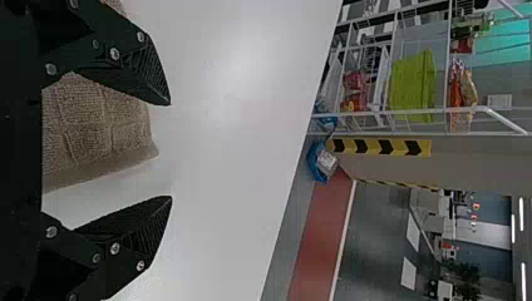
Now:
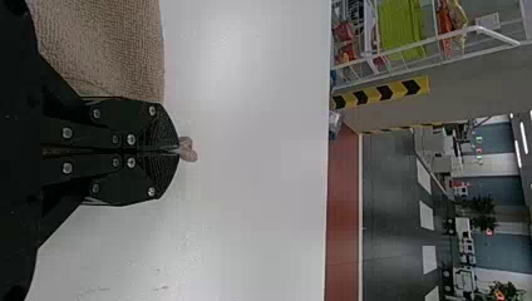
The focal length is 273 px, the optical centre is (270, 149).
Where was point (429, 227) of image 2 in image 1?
[410, 286]
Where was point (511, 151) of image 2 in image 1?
[506, 224]
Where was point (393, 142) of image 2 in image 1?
[388, 192]
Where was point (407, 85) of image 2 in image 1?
[408, 145]
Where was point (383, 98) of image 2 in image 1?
[382, 152]
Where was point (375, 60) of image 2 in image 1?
[381, 116]
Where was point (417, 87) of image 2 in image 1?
[418, 149]
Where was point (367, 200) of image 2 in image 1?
[349, 244]
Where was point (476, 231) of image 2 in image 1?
[457, 299]
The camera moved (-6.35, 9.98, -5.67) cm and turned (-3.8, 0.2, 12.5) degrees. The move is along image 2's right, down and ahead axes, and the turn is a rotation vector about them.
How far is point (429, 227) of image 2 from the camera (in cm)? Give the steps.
In image 1: (410, 286)
Lens distortion: small
Without the rotation = (410, 286) rotated by (3.8, -0.2, -12.5) degrees = (429, 232)
Disparity in y = 232 - 227 = 5 px, too small to triangulate
Estimated depth: about 655.4 cm
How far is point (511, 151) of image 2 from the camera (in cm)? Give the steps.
In image 1: (506, 224)
Lens distortion: small
Without the rotation = (506, 224) rotated by (3.8, -0.2, -12.5) degrees = (511, 153)
Disparity in y = 153 - 151 = 2 px, too small to triangulate
Estimated depth: about 981.6 cm
